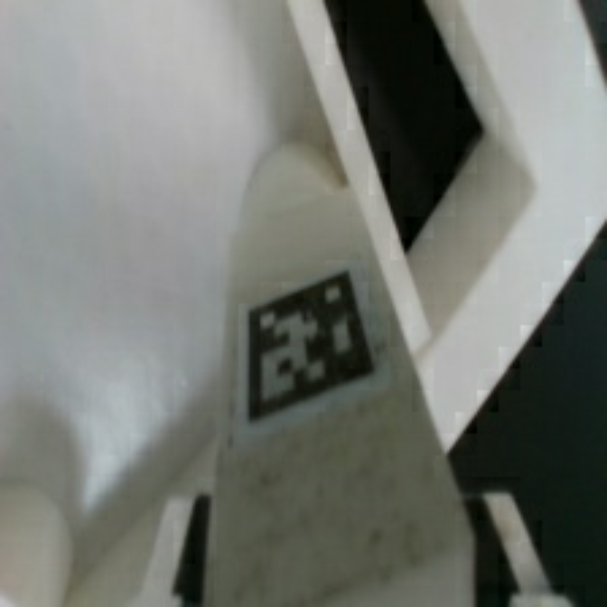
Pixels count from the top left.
Query: camera to pixel 543,109 distance pls
Answer in a sentence.
Result: From the lens, pixel 543,109 is about 4.0 inches away.
Query: Depth of pixel 367,71 from the viewer? Answer in a sentence.
Result: In this image, the depth of pixel 367,71 is roughly 4.7 inches.
Query: Determine the distance from pixel 532,359 to pixel 367,71. Answer in a sentence.
Result: Measured point to point, pixel 532,359 and pixel 367,71 are 3.5 inches apart.
Query: How far back from the lens is pixel 261,163? Answer in a sentence.
Result: The camera is separated from pixel 261,163 by 4.7 inches.
Query: Say the depth of pixel 253,77. Answer in a sentence.
Result: In camera coordinates, pixel 253,77 has a depth of 4.5 inches.
Query: Give the 3D distance separating pixel 543,109 and pixel 261,163. Answer in a sentence.
Result: Pixel 543,109 and pixel 261,163 are 2.8 inches apart.
Query: Checking: how far is pixel 440,153 from pixel 253,77? Answer in a sentence.
Result: The distance of pixel 440,153 from pixel 253,77 is about 2.2 inches.
Query: Depth difference? pixel 532,359 vs. pixel 494,63. Answer in a sentence.
Result: Taking pixel 494,63 as the reference, pixel 532,359 is farther away by 2.4 inches.
